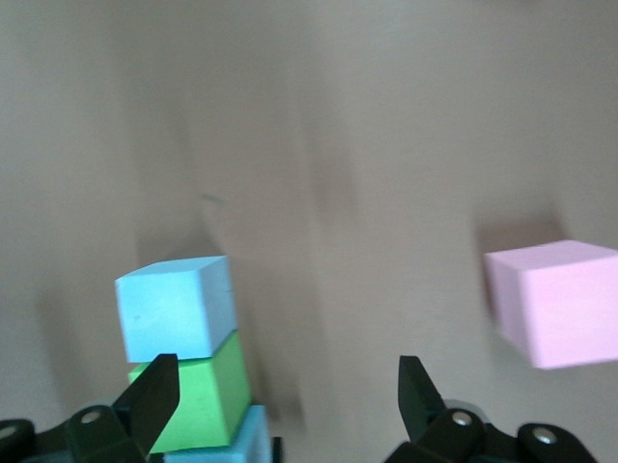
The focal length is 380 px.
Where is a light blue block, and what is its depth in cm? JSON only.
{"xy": [175, 303], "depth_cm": 24.5}
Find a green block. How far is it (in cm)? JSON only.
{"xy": [215, 393], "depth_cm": 24.8}
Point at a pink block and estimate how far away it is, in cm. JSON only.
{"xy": [554, 289], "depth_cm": 21.9}
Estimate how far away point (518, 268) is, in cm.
23.0
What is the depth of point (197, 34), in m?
0.28
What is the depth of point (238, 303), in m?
0.30
